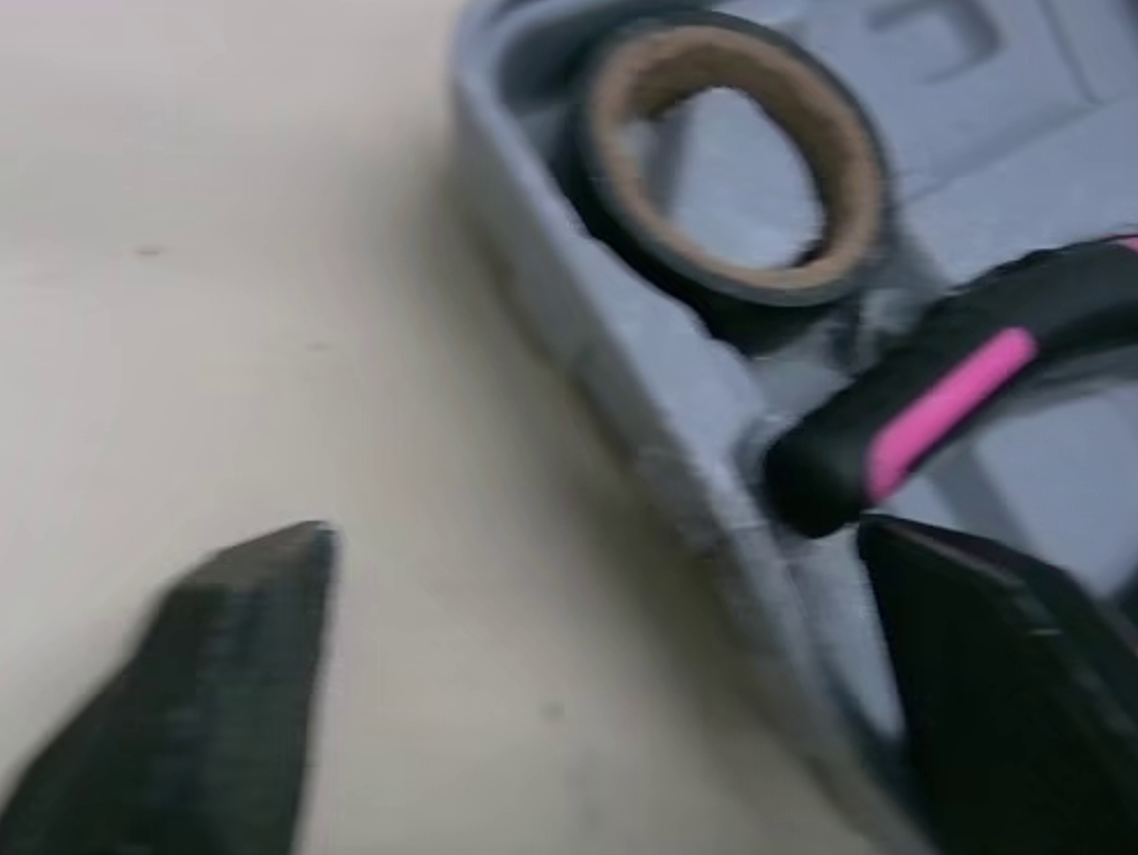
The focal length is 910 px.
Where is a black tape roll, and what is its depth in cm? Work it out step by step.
Location: (669, 58)
Endpoints: (592, 59), (865, 275)
Span in pixels = √((865 − 592)² + (275 − 59)²) = 348 px
True span ≈ 4.1 cm
Depth = focal length × true span ÷ span in pixels = 910 × 4.1 ÷ 348 = 10.7 cm
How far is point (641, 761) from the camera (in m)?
0.105
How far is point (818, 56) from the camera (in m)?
0.123
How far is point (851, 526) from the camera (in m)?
0.101
